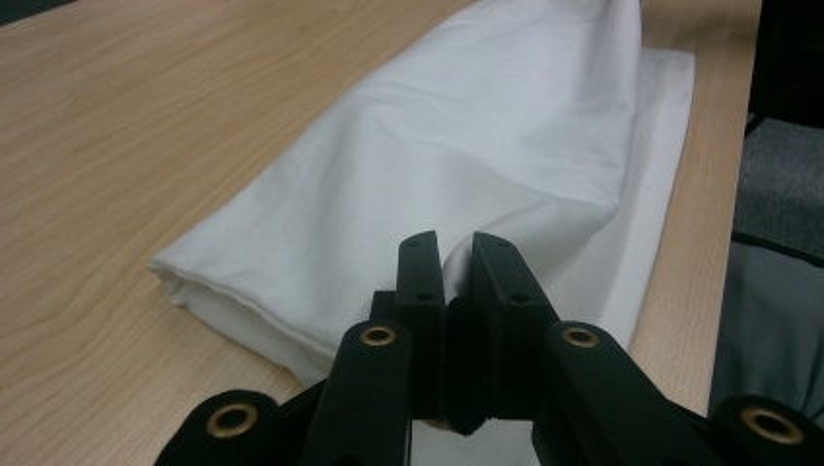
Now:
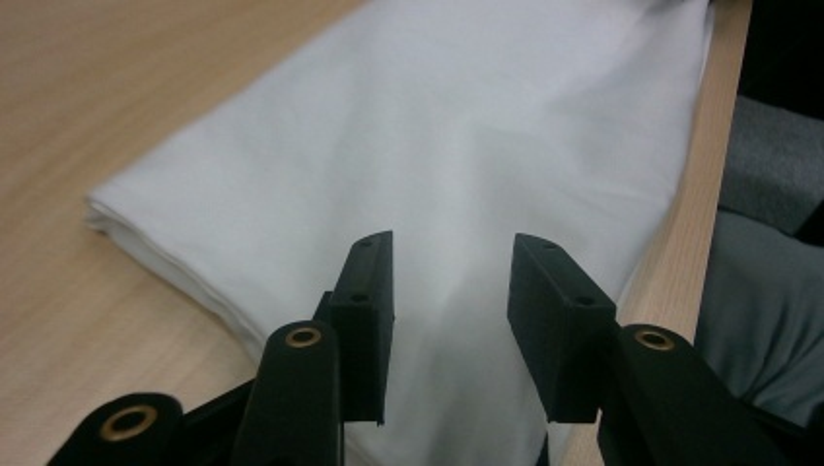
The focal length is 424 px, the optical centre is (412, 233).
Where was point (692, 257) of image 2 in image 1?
[701, 298]
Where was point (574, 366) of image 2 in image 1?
on the gripper
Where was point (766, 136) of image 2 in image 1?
[804, 156]
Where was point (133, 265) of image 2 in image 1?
[210, 334]
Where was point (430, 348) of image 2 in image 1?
hidden
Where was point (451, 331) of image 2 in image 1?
hidden
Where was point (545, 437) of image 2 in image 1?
out of view
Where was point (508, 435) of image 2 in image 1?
out of view
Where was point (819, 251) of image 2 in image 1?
out of view
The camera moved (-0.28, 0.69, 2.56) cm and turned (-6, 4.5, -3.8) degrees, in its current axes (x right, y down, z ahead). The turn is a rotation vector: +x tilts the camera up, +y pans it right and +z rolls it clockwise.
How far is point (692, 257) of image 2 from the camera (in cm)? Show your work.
Match in image 1: (701, 298)
Lens distortion: small
With the camera's turn undone = (701, 298) rotated by (6, -4.5, 3.8) degrees = (648, 268)
Parallax in x = 648 - 692 = -44 px
Pixels from centre = 648 - 412 = 236 px
Depth = (focal length * move right - pixels from centre * move ahead) / parallax = (424 * (-0.28) - 236 * 2.56) / (-44) = (-118.72 - 604.16) / (-44) = -722.88 / (-44) = 16.4 cm
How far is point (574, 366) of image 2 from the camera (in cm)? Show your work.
Match in image 1: it moves with the camera, so can't triangulate
Depth by eye ~ 7.3 cm
